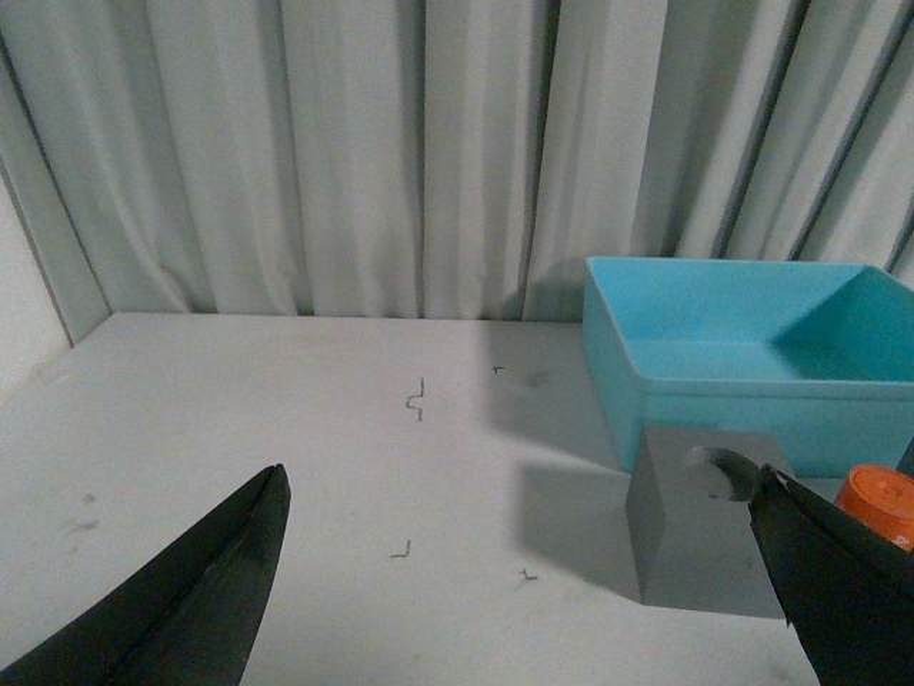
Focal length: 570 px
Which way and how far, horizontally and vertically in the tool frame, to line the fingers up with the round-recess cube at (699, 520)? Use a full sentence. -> Aligning the claw with the round-recess cube at (699, 520) in the gripper frame takes 0.131m right and 0.180m down.
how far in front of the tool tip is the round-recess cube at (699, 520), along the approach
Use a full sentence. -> The along-axis distance from the fingertips to the round-recess cube at (699, 520) works out to 0.158m.
